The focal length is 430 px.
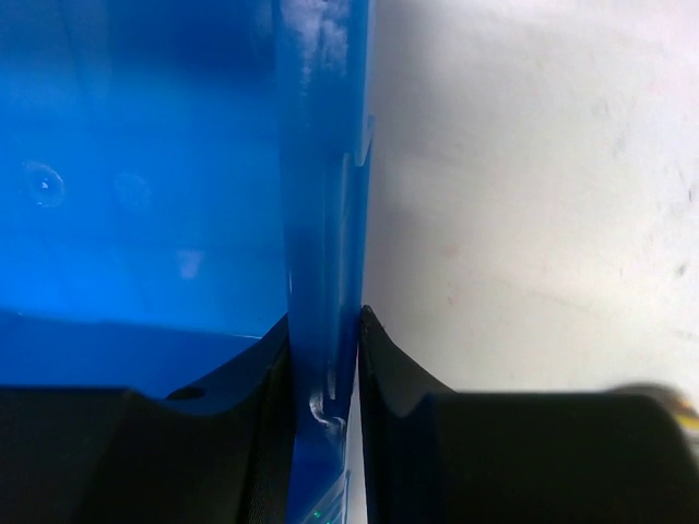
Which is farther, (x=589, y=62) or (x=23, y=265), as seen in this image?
(x=23, y=265)

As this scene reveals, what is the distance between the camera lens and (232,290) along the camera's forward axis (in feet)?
0.523

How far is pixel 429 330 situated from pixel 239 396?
0.352ft

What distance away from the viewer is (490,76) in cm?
11.6

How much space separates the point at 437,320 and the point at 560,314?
45 millimetres

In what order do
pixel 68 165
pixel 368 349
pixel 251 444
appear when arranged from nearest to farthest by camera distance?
pixel 251 444, pixel 368 349, pixel 68 165

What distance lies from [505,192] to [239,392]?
0.100 metres

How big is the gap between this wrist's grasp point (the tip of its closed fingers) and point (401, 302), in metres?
0.029

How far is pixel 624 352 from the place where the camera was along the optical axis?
0.538 ft

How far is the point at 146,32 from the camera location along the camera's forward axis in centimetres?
11.1

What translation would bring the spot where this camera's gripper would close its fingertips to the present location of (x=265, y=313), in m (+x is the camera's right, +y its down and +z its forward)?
(-0.026, 0.001, 0.013)

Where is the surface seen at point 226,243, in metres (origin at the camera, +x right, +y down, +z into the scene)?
(-0.043, -0.009, 0.148)

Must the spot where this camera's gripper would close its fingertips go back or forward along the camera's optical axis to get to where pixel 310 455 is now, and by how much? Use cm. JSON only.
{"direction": "back", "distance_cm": 2.0}

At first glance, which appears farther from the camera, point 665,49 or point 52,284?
point 52,284

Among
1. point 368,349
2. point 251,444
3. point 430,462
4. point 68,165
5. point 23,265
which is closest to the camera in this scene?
point 430,462

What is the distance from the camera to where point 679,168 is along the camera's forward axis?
124 millimetres

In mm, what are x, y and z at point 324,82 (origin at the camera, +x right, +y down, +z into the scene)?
(-4, -30, 69)

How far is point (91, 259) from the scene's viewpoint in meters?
0.154

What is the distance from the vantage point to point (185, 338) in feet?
0.550

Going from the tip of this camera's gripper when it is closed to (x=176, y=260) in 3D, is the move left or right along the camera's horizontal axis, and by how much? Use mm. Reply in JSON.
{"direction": "left", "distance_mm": 56}

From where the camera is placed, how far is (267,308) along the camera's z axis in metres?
0.161

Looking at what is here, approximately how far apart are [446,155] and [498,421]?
10.9cm

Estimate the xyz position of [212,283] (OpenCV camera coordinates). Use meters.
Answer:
(-0.051, 0.005, 0.158)

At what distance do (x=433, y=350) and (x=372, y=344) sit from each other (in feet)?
0.247

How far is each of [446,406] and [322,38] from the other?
0.187ft

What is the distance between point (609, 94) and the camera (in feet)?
0.377

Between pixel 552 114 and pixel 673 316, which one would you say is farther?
pixel 673 316
